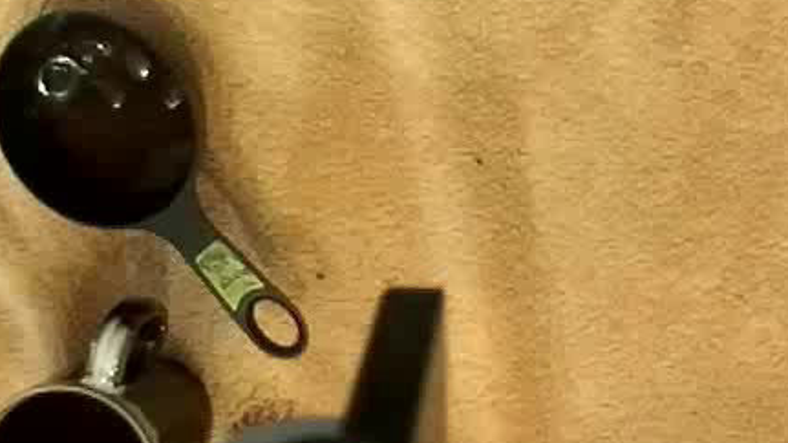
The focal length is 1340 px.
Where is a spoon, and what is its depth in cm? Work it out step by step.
Position in the image: (92, 112)
Opposite edges: (9, 43), (304, 321)
Apparent span = √((304 − 9)² + (321 − 43)²) = 405 px
Physical span ≈ 16.9 cm
Distance from the camera = focal length × physical span / apparent span = 1340 × 16.9 / 405 = 55.9 cm
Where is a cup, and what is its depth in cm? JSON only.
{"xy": [117, 418], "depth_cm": 53.3}
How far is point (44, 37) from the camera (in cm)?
56.2
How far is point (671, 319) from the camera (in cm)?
57.5
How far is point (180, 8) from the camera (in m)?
0.579
